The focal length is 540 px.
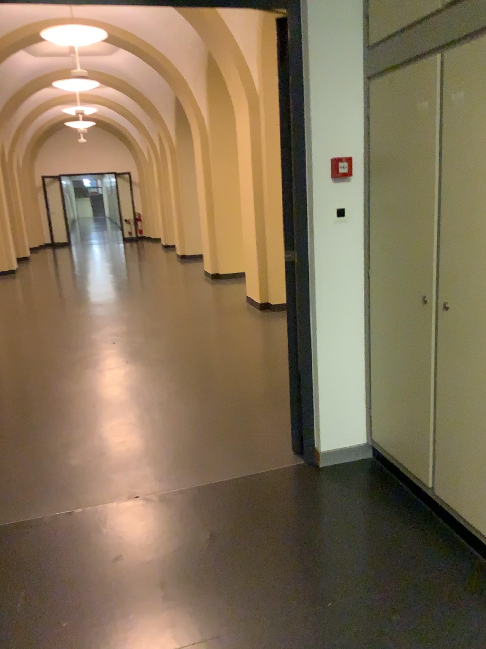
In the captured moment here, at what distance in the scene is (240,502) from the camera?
250 cm

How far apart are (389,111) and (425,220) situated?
1.71 ft

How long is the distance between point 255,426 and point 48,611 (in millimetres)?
1674

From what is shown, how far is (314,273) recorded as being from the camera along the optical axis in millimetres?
2539

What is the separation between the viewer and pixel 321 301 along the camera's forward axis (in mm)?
2582

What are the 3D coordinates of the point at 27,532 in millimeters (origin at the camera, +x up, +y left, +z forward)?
(-953, 950, 2375)

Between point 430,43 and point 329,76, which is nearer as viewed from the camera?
point 430,43

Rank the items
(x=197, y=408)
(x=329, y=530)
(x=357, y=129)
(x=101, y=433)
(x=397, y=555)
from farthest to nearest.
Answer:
(x=197, y=408)
(x=101, y=433)
(x=357, y=129)
(x=329, y=530)
(x=397, y=555)

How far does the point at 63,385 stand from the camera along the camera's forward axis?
13.9 ft

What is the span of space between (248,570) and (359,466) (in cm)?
98

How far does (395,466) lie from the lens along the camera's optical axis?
8.41 ft

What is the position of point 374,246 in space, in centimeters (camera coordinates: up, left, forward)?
(33, -62, 249)

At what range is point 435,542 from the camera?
7.02 feet

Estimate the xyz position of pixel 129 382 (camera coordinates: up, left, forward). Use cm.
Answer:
(-51, 89, 420)

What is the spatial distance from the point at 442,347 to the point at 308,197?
2.98 feet

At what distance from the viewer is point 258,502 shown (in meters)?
2.50

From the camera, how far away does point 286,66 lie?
2475mm

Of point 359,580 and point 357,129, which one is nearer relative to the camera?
point 359,580

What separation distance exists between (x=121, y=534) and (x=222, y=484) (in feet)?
1.88

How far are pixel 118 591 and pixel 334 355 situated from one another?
55.5 inches

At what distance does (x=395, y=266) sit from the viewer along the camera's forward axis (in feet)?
7.62

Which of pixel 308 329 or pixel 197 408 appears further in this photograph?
pixel 197 408

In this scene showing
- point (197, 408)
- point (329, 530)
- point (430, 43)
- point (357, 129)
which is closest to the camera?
point (430, 43)
